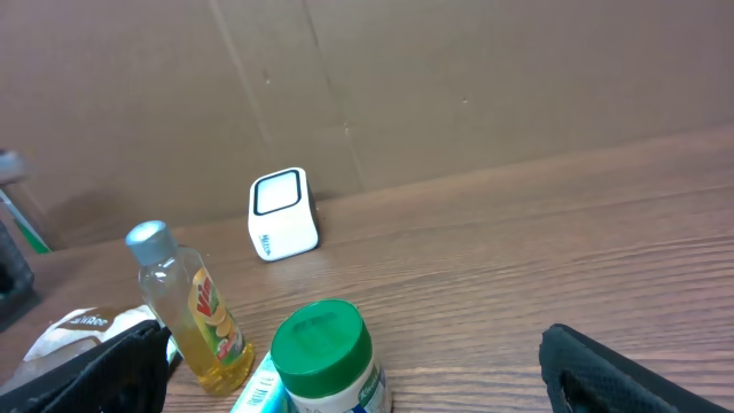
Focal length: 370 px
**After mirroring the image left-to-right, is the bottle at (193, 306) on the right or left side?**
Right

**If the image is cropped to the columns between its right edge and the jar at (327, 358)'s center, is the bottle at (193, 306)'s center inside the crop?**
No

